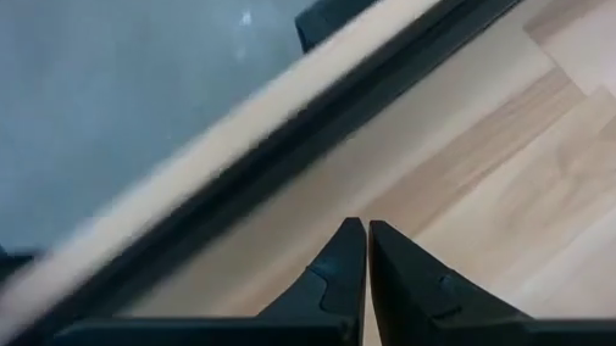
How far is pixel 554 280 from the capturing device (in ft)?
0.545

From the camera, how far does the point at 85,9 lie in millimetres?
1158

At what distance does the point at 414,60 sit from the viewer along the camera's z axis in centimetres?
17.0

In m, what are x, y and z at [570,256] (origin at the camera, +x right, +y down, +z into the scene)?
(0.115, 0.037, 0.166)

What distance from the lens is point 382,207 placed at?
0.177 metres

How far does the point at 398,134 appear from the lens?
180mm

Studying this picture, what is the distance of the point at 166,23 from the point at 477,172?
45.05 inches

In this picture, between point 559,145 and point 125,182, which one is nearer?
point 559,145

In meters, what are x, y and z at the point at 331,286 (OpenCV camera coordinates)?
(0.004, 0.019, 0.068)

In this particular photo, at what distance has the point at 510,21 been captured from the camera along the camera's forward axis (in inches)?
7.10

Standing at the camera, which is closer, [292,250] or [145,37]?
[292,250]

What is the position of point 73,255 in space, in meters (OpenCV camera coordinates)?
(-0.104, 0.037, 0.181)

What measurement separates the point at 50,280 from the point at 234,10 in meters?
1.062

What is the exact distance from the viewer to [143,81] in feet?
3.657

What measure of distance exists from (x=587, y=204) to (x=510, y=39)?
8.3cm

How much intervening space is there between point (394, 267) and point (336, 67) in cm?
12.0

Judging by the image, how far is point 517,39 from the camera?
0.587ft

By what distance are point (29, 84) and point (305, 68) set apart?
4.141 ft

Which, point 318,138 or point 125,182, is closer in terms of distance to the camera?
point 318,138

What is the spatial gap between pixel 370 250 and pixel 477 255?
103mm

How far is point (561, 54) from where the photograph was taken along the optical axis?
0.176 m
